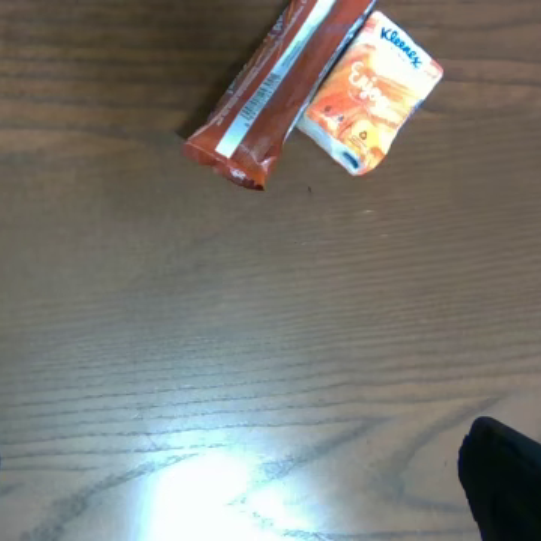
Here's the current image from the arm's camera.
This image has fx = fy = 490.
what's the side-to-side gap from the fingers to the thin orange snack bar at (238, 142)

0.3 in to the right.

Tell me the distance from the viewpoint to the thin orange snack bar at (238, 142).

10.2 in.

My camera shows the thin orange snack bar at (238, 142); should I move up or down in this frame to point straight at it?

Up.

